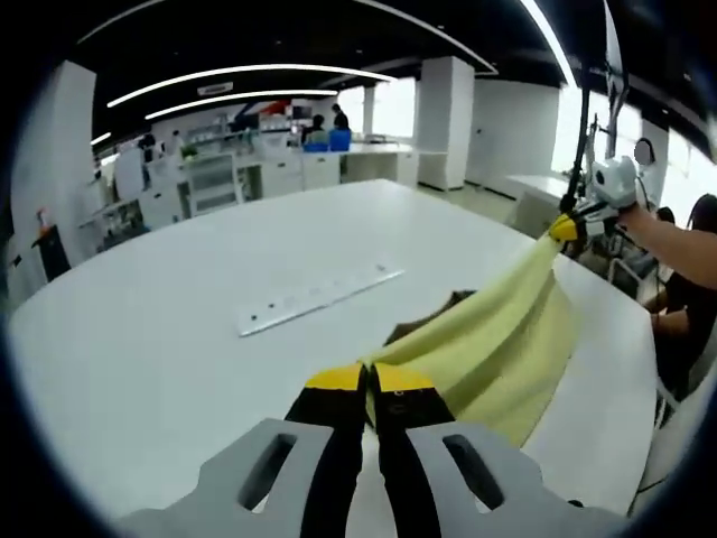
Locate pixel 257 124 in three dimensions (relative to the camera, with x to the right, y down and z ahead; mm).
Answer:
(-2688, -3395, 4608)

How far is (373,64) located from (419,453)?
21.216ft

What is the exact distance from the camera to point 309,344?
0.275m

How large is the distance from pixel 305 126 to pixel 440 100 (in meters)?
2.921

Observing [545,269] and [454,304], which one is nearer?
[545,269]

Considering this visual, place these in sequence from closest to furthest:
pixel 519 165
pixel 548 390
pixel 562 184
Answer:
pixel 548 390
pixel 562 184
pixel 519 165

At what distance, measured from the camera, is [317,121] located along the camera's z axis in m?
3.685

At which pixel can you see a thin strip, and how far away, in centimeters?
(319, 298), 34.8 centimeters

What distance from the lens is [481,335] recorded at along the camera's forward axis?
0.175 meters

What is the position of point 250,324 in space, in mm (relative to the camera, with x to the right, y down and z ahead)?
(-161, 81, 292)

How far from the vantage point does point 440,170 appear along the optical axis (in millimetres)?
3812

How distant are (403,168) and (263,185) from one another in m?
1.762

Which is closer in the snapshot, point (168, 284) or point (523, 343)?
point (523, 343)

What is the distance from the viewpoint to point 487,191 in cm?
434.4

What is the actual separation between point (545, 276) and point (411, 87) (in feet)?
18.215

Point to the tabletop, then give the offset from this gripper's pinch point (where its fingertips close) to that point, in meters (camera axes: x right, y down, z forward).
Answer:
(169,325), offset (-0.302, 0.043, 0.138)

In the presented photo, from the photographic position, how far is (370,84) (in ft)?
16.074

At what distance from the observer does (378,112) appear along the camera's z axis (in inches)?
196.83

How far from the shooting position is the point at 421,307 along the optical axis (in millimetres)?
340

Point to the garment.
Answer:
(493,341)
